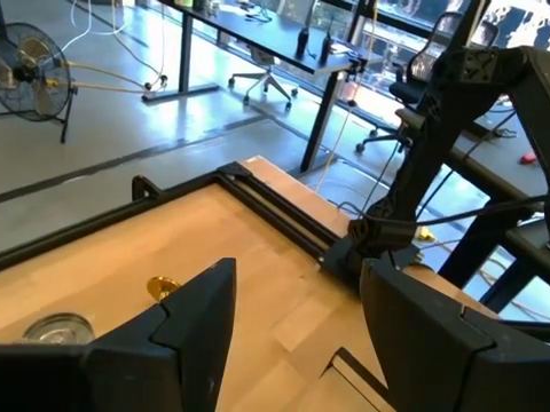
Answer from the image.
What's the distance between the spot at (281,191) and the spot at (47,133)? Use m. 2.178 m
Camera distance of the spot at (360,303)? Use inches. 26.0 in
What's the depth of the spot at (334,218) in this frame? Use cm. 82.5 cm
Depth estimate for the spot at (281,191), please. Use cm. 86.6 cm
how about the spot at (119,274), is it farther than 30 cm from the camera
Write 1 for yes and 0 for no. 1
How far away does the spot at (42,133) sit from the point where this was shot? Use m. 2.362 m
